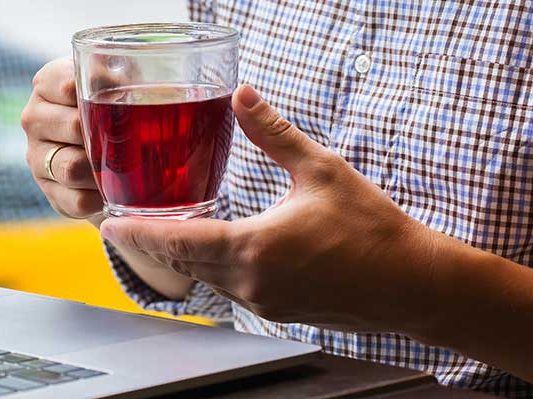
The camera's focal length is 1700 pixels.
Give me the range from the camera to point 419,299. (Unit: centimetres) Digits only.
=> 96.8
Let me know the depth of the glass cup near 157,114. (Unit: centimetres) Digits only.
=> 86.0
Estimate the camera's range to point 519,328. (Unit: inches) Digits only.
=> 39.4
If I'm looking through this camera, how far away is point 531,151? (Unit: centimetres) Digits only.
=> 106.5
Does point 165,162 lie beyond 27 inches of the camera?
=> yes
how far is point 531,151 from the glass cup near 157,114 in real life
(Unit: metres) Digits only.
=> 0.314
